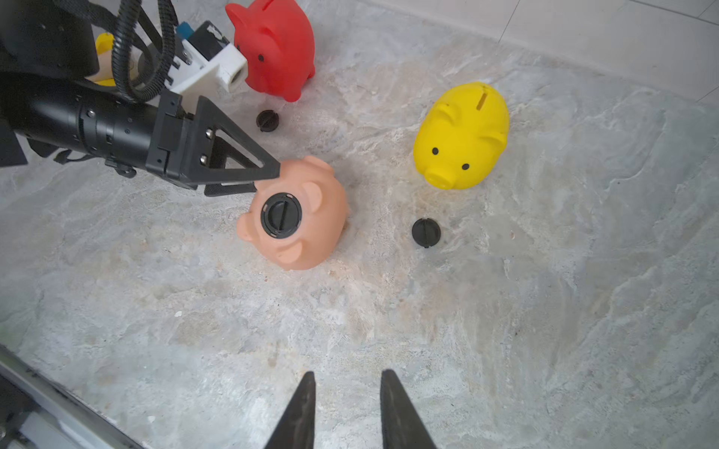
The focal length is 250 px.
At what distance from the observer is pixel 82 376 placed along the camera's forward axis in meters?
0.308

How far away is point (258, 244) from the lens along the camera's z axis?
0.848 ft

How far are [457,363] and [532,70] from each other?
44.3cm

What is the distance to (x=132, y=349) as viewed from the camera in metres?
0.314

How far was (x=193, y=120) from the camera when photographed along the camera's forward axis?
0.207 m

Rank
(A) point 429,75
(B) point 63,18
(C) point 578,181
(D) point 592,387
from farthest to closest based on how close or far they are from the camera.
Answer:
1. (A) point 429,75
2. (C) point 578,181
3. (D) point 592,387
4. (B) point 63,18

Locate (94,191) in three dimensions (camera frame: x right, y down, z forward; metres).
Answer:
(-0.384, -0.067, 0.382)

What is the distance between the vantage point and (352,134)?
0.389 m

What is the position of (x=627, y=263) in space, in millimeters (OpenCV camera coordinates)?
(353, 30, 318)

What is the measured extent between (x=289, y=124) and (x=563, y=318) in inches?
17.67

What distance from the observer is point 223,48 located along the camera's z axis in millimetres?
246

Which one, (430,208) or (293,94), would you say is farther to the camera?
(293,94)

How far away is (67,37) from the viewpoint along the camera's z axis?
0.581 feet

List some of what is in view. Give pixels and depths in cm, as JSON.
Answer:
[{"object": "yellow piggy bank", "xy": [463, 135], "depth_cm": 26.7}, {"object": "notched black plug", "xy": [281, 216], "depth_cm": 25.4}]

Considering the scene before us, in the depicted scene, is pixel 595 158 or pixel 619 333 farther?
pixel 595 158

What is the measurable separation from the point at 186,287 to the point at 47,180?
298mm

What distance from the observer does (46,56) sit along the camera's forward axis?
17.3 centimetres

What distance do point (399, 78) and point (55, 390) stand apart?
613 mm
